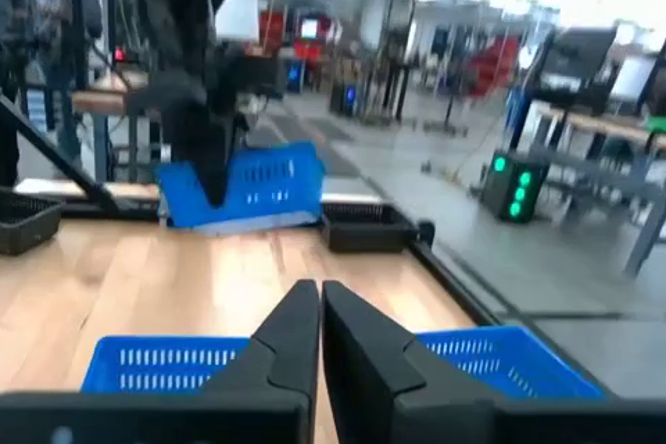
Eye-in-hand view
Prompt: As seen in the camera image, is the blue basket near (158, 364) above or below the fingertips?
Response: below

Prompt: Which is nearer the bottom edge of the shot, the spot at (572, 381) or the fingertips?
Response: the spot at (572, 381)

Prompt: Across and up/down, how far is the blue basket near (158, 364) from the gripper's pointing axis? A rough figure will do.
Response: 11 cm left; 19 cm down

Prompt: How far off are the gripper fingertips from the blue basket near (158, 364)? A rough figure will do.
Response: 32 cm

